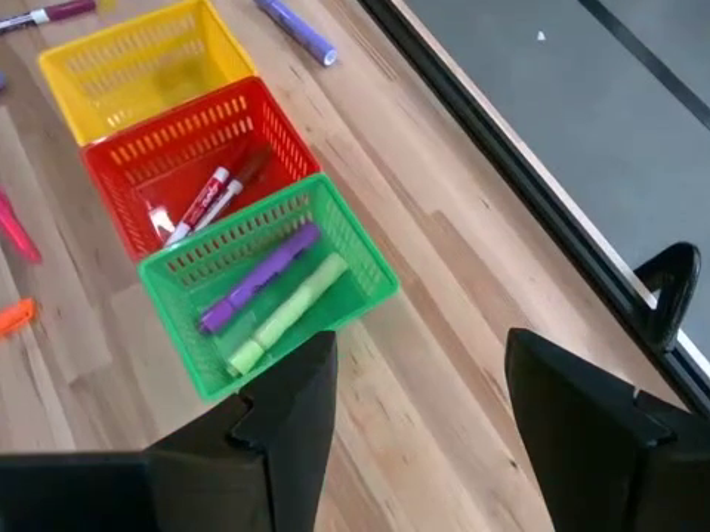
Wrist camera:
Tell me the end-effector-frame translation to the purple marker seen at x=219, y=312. Left 13.3 cm / down 10.5 cm / forward 23.0 cm.
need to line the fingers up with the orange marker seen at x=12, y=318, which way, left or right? Left.
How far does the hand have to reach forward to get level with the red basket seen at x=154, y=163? 31.4 cm.
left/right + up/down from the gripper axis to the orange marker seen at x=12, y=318 Left 29.2 cm / down 10.9 cm.
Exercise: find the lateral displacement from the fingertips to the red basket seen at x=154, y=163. Left 20.4 cm.
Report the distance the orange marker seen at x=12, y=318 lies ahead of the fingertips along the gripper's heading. 22.8 cm.
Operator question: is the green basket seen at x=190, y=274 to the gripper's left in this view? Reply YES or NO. YES.
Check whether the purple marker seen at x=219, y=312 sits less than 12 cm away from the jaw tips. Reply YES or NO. NO.
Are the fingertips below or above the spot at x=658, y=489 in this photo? Above.
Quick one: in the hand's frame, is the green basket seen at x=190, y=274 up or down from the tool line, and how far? Down 7.9 cm.
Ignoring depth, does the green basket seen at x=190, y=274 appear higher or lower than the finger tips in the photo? Higher.
